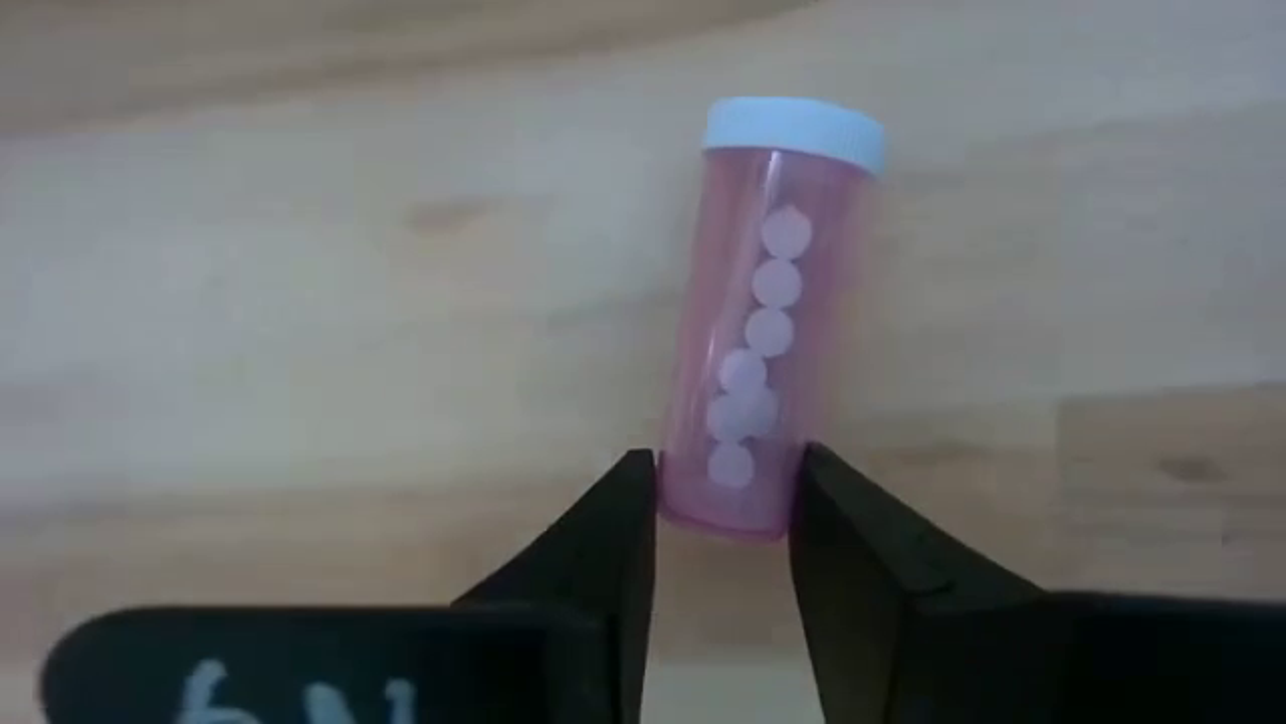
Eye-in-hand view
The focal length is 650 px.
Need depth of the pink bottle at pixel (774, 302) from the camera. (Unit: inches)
3.8 in

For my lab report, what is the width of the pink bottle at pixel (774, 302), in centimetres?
2.3 cm

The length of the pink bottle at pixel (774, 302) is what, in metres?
0.064 m

